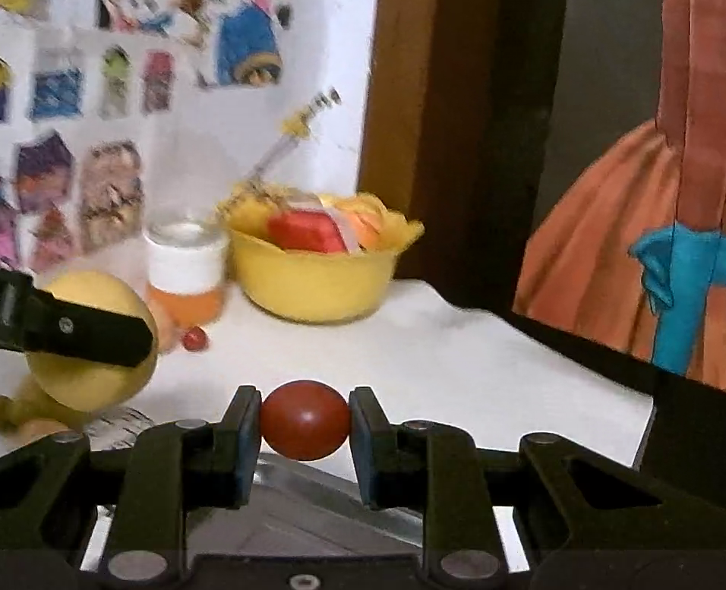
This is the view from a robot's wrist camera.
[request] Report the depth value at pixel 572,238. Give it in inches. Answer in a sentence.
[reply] From where the picture was taken, pixel 572,238 is about 32.1 in away.
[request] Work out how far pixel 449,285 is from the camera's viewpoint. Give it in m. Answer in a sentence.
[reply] Pixel 449,285 has a depth from the camera of 0.899 m.
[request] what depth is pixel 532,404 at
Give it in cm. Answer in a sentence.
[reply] Seen from the camera, pixel 532,404 lies at a depth of 52.2 cm.
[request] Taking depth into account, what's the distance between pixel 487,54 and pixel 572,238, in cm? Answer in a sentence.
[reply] distance from pixel 487,54 to pixel 572,238 is roughly 29.8 cm
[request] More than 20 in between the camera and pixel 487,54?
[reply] Yep.
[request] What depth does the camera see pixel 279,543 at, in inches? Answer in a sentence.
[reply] Pixel 279,543 lies at roughly 13.2 in from the camera.
